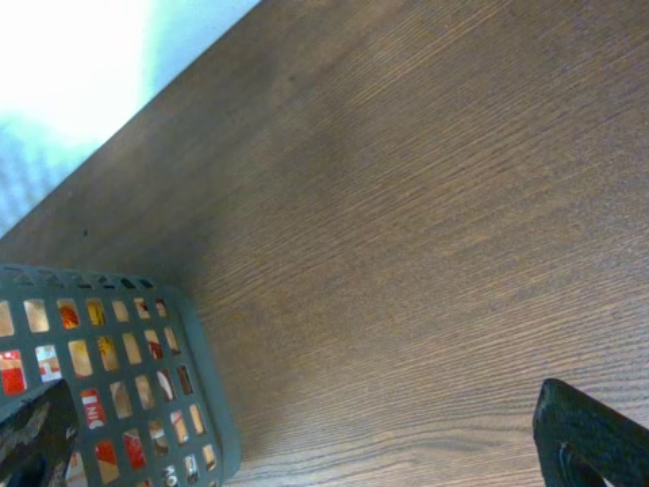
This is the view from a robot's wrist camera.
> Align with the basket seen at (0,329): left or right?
left
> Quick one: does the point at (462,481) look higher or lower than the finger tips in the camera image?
lower
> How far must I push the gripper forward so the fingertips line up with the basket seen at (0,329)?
15.4 centimeters
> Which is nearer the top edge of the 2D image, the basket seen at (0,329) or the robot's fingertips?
the basket seen at (0,329)
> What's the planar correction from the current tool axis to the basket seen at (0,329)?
19.8 centimeters to the left, then 9.4 centimeters down
